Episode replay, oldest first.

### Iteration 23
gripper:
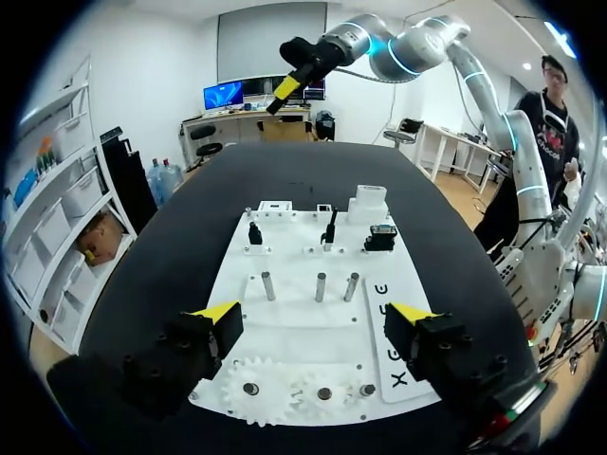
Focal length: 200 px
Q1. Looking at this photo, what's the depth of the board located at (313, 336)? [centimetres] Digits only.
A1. 17.2

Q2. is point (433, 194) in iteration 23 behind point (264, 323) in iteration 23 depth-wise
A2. Yep.

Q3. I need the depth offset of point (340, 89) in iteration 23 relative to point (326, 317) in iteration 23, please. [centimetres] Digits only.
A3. 202.6


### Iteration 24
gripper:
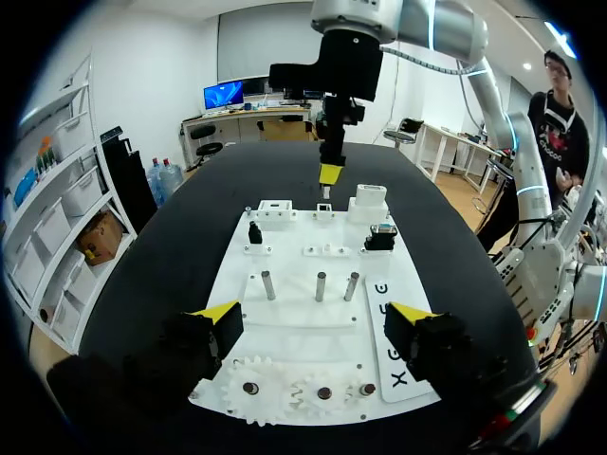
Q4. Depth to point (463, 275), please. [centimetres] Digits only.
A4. 23.0

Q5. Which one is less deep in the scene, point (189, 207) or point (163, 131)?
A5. point (189, 207)

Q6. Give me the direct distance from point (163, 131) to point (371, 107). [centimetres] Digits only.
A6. 272.0

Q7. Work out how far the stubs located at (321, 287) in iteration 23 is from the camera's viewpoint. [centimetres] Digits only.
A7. 18.3

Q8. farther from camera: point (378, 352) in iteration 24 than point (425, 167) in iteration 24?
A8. Nope.

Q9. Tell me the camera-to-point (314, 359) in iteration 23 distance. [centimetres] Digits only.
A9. 15.3

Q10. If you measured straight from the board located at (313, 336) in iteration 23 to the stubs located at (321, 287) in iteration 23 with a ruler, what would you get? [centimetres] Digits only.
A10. 4.8

